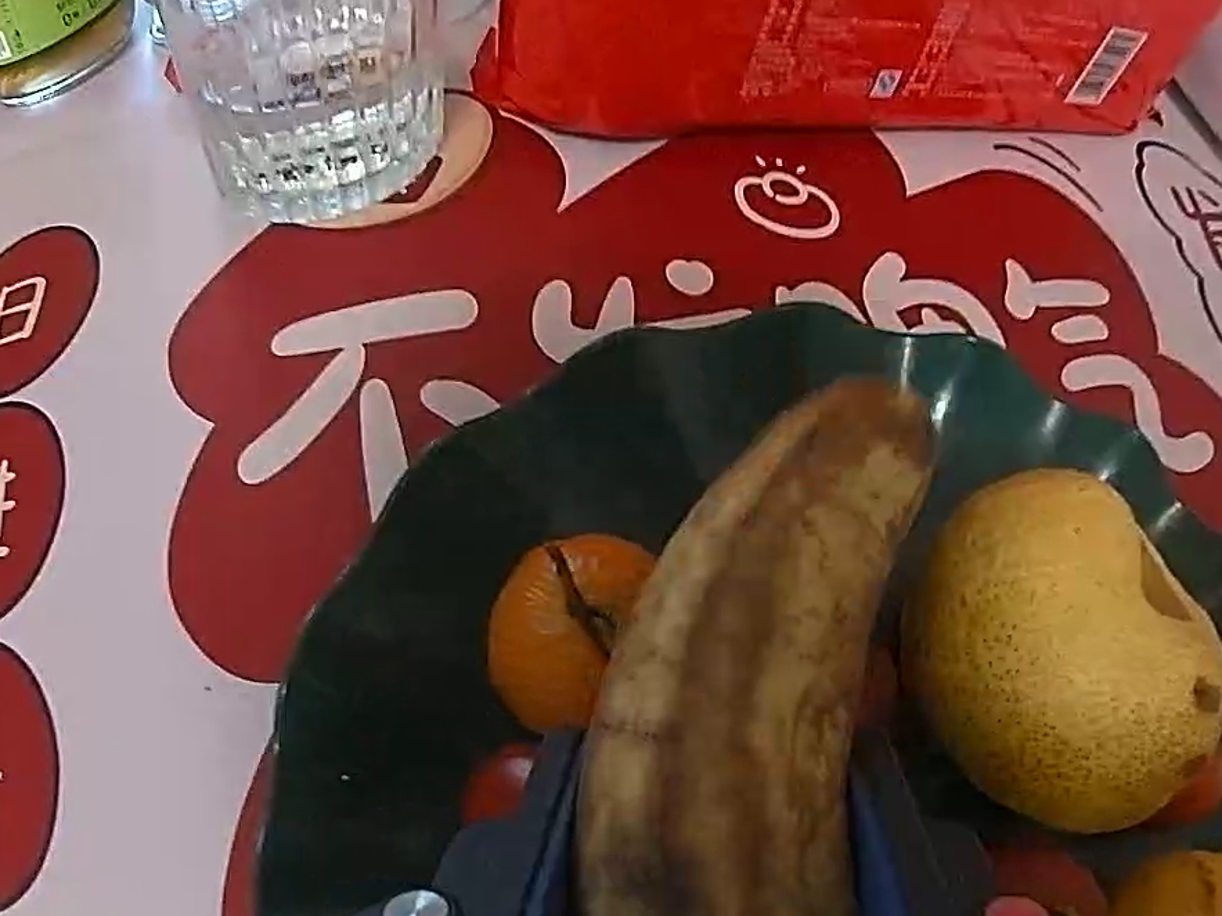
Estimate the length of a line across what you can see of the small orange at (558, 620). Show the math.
Actual size ~ 3.6 cm
Endpoints: (517, 719), (595, 532)
Size in the image = sqrt((595 - 517)**2 + (719 - 532)**2) = 203 px
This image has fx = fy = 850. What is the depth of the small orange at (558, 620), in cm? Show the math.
Depth = focal length * actual size / size in the image = 850 * 3.6 / 203 = 15.1 cm
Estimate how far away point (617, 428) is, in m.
0.179
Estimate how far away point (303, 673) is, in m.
0.141
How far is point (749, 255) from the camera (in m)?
0.236
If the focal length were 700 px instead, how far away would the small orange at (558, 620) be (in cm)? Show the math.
Depth = focal length * actual size / size in the image = 700 * 3.6 / 203 = 12.4 cm
